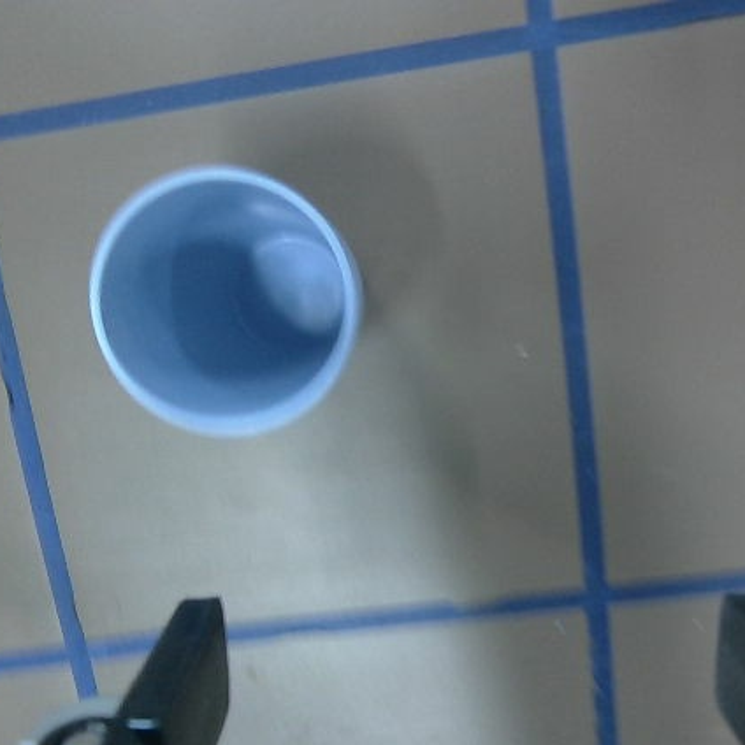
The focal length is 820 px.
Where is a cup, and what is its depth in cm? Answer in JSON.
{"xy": [224, 285], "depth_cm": 34.2}
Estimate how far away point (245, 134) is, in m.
0.336
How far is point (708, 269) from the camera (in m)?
0.338
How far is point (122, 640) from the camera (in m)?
0.382
